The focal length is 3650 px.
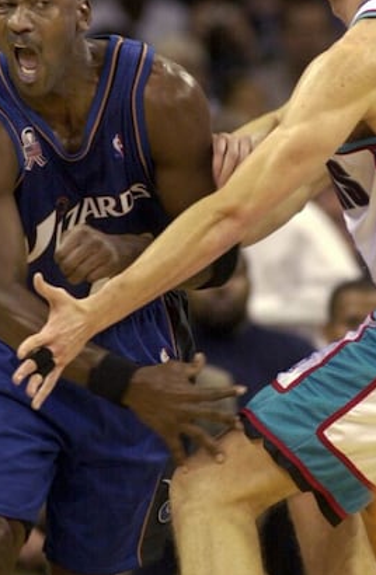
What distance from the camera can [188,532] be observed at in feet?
30.2

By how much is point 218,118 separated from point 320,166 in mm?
8582

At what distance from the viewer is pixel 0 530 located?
10.0 metres

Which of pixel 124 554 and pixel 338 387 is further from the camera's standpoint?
pixel 124 554

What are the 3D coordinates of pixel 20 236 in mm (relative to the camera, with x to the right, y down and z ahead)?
(-468, -143, 10174)

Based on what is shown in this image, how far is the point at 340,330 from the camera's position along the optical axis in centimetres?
1577

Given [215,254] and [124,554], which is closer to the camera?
[215,254]

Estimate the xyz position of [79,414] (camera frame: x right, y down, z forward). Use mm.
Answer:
(-315, 368, 10587)

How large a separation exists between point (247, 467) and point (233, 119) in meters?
8.47

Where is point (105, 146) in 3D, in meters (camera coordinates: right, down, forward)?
(-0.23, -0.40, 10.43)

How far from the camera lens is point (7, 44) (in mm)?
10103

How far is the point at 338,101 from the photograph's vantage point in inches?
356

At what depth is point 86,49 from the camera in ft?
34.4

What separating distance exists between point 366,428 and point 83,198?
1.68 metres

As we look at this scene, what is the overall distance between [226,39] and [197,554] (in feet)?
39.2

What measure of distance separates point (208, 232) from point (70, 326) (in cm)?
42

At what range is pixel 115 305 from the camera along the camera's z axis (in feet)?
29.8

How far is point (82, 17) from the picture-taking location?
10366 mm

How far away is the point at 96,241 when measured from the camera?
997 centimetres

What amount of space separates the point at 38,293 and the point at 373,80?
4.71 ft
